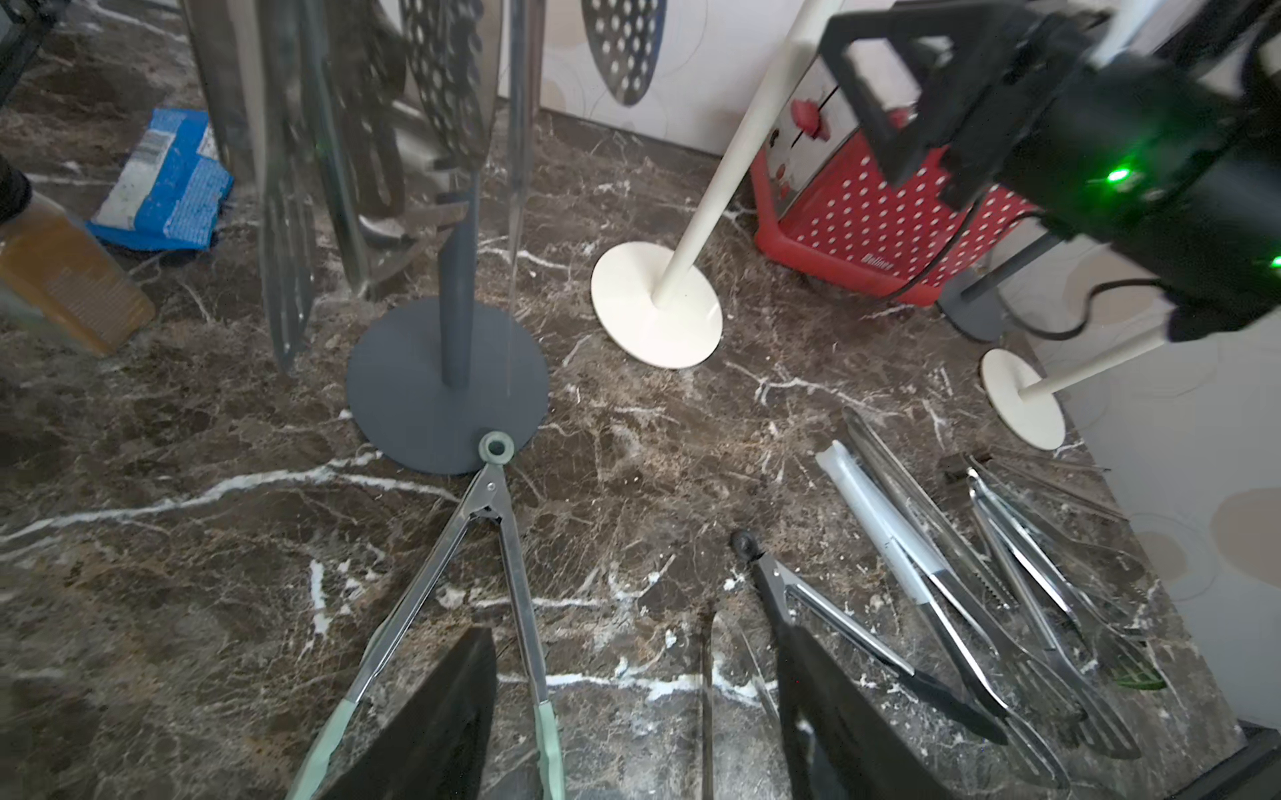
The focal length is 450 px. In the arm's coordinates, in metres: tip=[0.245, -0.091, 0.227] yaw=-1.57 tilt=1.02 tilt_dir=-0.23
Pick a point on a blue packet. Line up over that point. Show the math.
Blue packet: pixel (157, 212)
Spot straight below the gripper: (509, 661)
Error right in the picture ≈ -0.268 m
Error up in the picture ≈ 0.247 m
Picture right, in the arm's axes = (cos(yaw), sin(yaw)) = (cos(-1.57), sin(-1.57)) = (0.001, -1.000)
Picture up, in the arm's axes = (-sin(yaw), cos(yaw)) = (1.000, 0.001)
Move = error right · picture right + error up · picture up = -0.268 · (0.001, -1.000) + 0.247 · (1.000, 0.001) = (0.247, 0.268) m
New position = tip + move = (0.245, -0.091) + (0.247, 0.268) = (0.492, 0.177) m
Length of the move = √(0.247² + 0.268²) = 0.364 m
Lined up before moving (within 0.02 m)? 0.364 ≥ 0.02, so no
